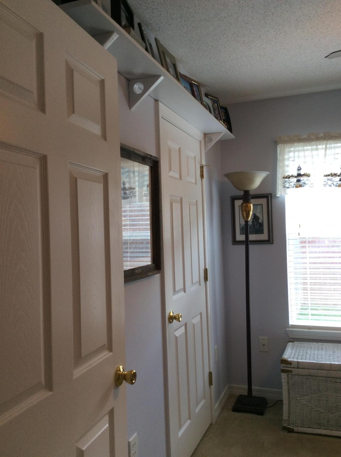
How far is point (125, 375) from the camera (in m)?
1.40
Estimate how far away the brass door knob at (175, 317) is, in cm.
233.3
